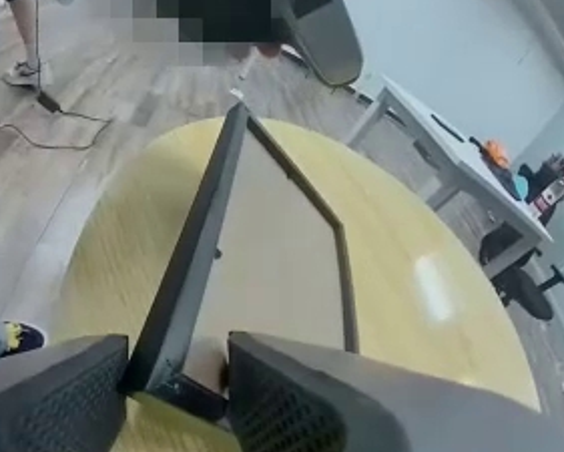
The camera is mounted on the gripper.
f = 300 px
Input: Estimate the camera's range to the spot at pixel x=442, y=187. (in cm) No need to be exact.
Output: 94 cm from the camera.
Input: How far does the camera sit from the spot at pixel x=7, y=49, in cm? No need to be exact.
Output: 105 cm, roughly.
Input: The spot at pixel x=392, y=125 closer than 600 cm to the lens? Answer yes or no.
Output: yes
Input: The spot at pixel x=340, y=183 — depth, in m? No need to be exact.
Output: I'd say 0.40 m.
